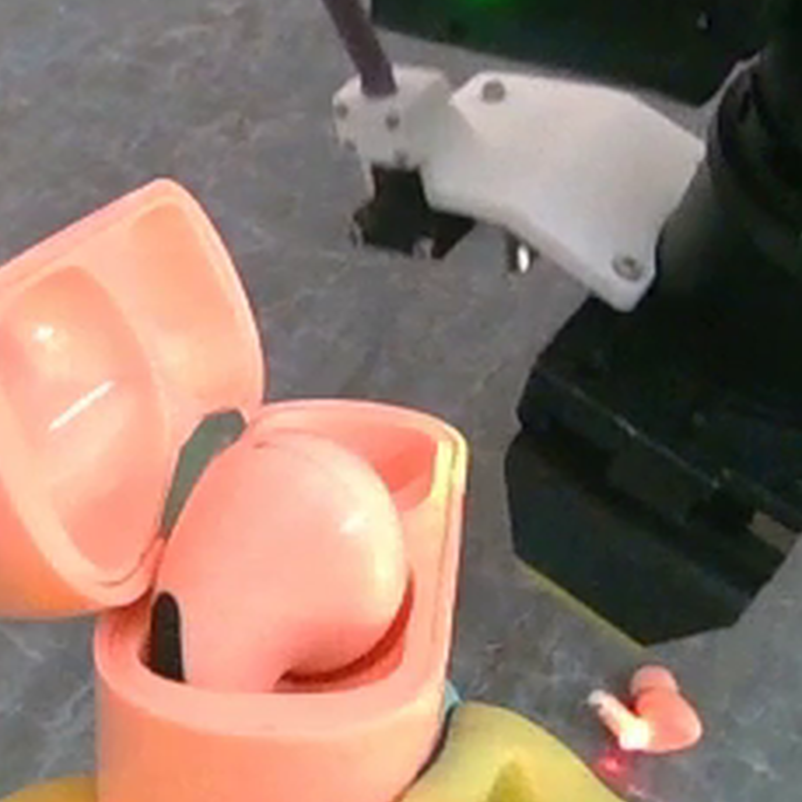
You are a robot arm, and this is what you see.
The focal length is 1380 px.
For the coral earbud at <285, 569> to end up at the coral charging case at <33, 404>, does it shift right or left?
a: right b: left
b
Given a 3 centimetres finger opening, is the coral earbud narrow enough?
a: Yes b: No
a
